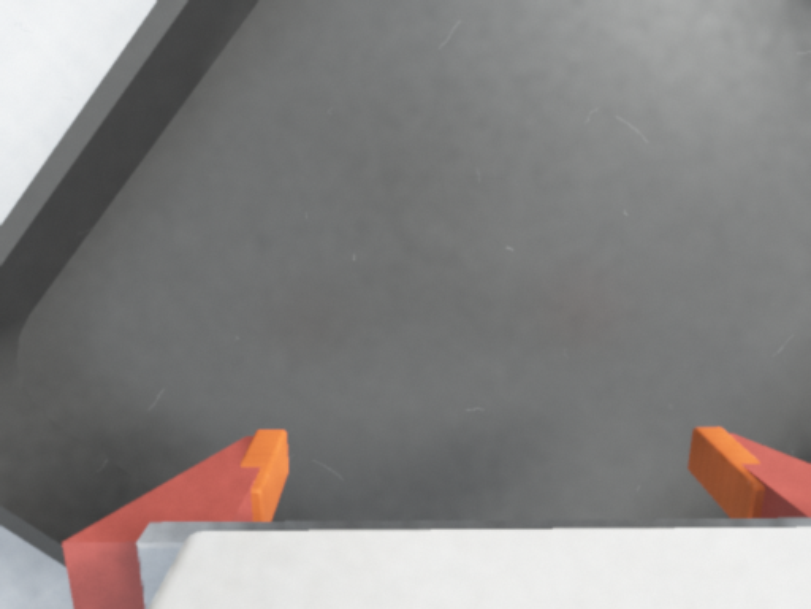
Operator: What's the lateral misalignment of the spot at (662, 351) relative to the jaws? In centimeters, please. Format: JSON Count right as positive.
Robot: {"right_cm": 5.7}
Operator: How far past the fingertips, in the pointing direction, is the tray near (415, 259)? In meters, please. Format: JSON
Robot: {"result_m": 0.042}
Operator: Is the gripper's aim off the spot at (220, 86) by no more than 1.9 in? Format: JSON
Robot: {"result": false}
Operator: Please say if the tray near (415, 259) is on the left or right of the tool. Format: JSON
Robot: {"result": "left"}
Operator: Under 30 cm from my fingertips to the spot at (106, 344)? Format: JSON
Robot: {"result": true}
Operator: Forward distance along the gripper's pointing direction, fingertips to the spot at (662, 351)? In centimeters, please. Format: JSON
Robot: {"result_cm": 4.3}
